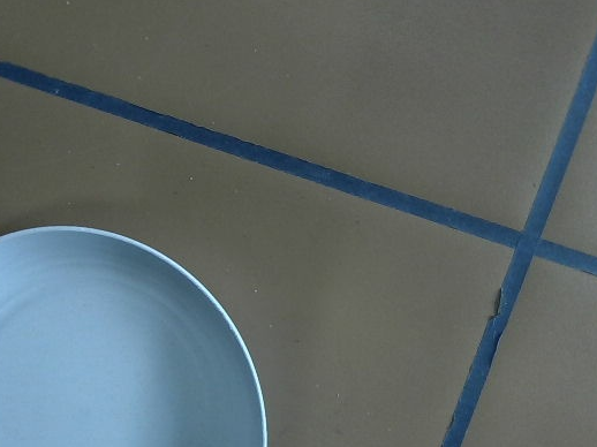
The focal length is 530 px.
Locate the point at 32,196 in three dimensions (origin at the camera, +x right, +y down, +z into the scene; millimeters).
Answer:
(-162, -16, 319)

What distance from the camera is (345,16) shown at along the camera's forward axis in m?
0.304

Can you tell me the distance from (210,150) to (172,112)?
32 millimetres

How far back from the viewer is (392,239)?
305 millimetres

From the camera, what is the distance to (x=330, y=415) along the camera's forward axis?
0.311 meters

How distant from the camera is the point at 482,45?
0.299m

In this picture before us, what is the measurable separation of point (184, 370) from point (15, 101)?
7.52 inches

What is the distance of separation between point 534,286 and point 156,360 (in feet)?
0.721

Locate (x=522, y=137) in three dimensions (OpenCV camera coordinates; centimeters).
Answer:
(12.3, -4.7, 29.9)

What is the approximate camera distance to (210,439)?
307 mm

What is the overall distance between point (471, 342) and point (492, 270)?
4.3 cm

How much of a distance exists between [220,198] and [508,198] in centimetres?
16.2

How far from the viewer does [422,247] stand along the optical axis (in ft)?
0.996

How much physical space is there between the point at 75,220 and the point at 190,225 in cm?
7.1

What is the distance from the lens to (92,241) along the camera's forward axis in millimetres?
293

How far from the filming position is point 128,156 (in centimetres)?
31.4

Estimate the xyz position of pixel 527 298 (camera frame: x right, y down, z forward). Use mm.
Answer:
(127, 42, 301)

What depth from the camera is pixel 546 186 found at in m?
0.298
